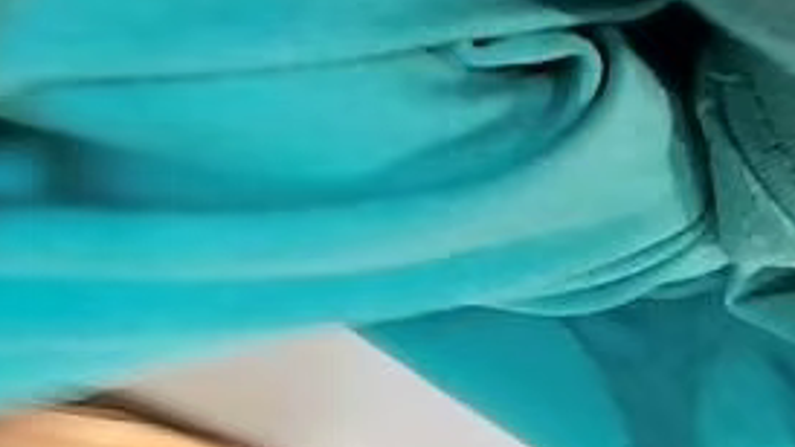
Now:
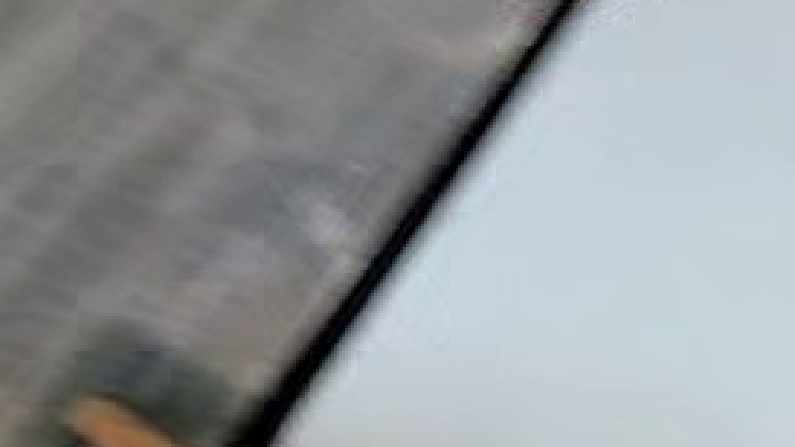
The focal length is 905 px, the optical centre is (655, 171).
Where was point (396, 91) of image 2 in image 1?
out of view
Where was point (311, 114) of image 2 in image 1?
out of view
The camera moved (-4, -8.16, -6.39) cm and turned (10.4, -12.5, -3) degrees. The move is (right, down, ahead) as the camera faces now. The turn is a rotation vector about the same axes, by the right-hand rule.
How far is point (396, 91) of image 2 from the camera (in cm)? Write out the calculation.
Match in image 1: out of view, so can't triangulate
Estimated depth ≈ 87.2 cm
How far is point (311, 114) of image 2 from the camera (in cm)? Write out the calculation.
Match in image 1: out of view, so can't triangulate
Estimated depth ≈ 81.9 cm
